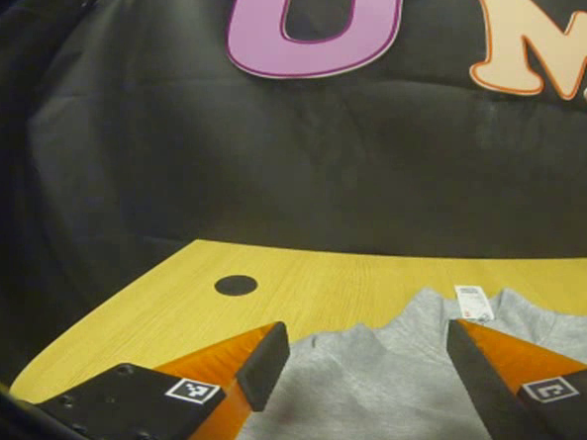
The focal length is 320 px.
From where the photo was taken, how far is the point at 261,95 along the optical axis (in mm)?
453

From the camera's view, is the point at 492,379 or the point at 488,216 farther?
the point at 488,216

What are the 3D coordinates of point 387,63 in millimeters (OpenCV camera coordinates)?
(122, -257, 389)

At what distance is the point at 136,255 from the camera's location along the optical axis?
0.627m

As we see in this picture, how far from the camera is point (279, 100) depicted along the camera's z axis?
17.82 inches

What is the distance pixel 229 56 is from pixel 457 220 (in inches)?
19.01

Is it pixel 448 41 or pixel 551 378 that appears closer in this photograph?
pixel 551 378

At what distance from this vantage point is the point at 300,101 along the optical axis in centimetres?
44.7

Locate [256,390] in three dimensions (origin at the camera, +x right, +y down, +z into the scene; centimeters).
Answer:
(-1.9, 7.4, 10.7)

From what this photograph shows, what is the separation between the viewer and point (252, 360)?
112mm

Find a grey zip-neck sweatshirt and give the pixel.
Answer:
(373, 412)

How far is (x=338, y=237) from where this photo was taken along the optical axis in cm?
53.5

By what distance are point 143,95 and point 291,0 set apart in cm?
30.9

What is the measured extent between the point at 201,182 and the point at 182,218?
9.6 centimetres

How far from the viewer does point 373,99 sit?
1.373 feet

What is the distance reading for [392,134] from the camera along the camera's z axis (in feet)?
1.433

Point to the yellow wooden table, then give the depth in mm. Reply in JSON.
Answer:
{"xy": [353, 294], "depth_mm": 410}

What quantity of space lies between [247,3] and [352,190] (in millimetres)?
392
